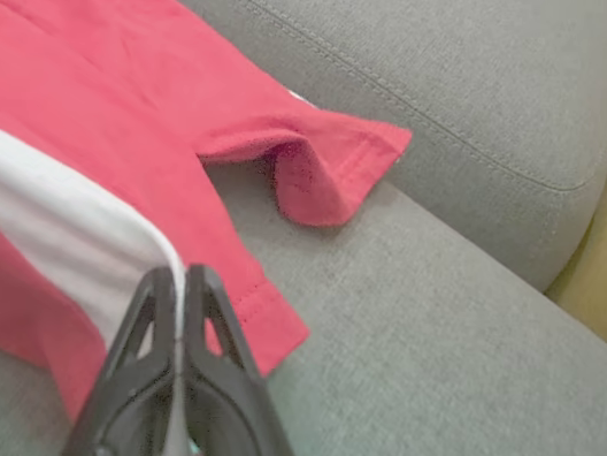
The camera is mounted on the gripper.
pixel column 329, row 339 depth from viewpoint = 19.2 centimeters.
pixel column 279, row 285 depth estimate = 19.7 centimeters.
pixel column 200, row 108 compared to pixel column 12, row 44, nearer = Pixel column 12, row 44.
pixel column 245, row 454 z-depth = 6.7 centimeters.
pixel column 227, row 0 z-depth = 42.9 centimeters.
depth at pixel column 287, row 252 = 21.0 centimeters.
